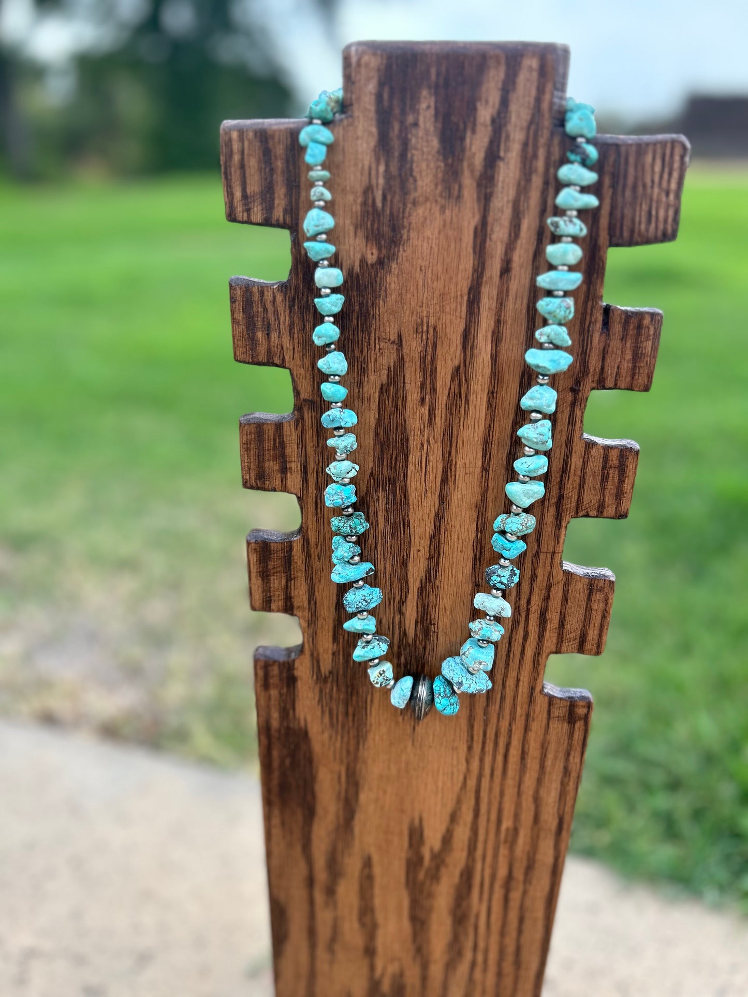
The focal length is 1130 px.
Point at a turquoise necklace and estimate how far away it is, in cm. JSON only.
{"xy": [529, 434], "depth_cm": 39.9}
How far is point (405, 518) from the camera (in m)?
0.44
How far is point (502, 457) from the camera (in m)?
0.42
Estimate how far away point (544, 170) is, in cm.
38.1
